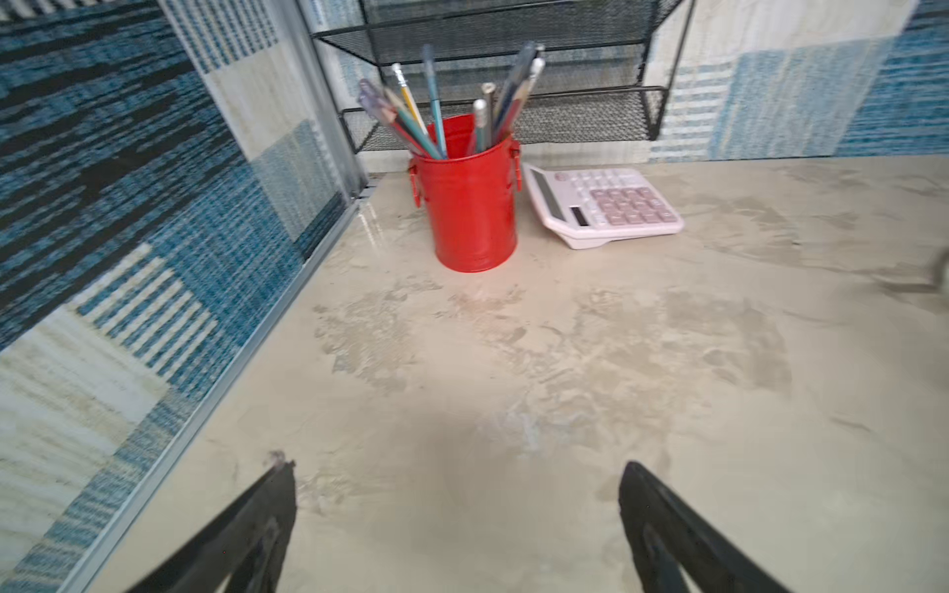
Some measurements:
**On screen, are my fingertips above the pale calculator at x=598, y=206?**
No.

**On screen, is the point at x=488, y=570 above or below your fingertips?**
In the camera image, the point at x=488, y=570 is below the fingertips.

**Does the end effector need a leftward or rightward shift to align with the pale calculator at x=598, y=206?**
Right!

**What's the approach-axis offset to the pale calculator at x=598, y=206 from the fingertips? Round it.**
It's 11 in.

